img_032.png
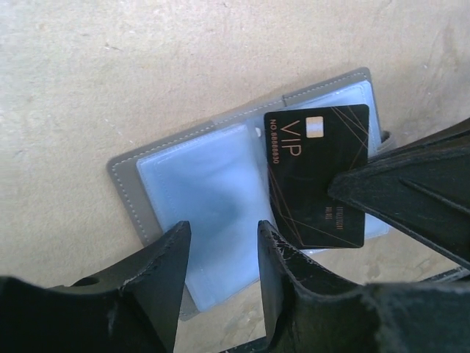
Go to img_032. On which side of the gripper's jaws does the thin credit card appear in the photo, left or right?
right
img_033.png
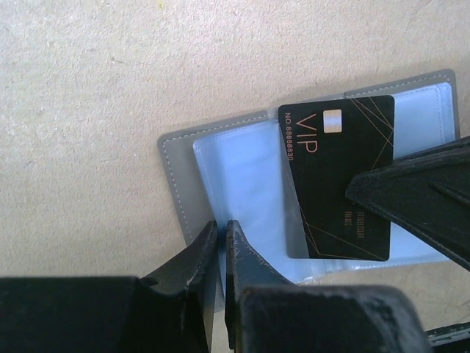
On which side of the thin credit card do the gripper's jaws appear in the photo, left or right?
left
